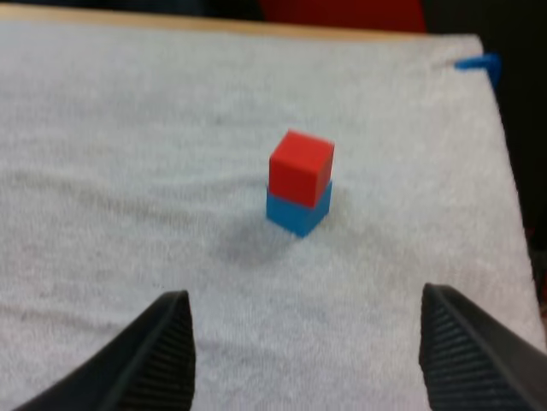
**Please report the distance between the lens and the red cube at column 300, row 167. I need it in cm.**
39.1

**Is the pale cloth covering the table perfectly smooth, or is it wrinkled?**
The pale cloth is slightly wrinkled.

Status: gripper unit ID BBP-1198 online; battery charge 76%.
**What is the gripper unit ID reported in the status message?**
The reported gripper unit ID is BBP-1198.

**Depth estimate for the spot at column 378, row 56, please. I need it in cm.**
65.5

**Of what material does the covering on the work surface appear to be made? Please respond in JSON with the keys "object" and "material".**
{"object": "work surface covering", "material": "fabric"}

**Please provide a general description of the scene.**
A red block rests on top of a blue block on a surface covered with pale grey cloth. Two dark gripper fingers are visible at the lower left and lower right of the view. The background beyond the cloth is mostly dark, with a red area at the top and a small blue object near the upper right corner of the cloth.

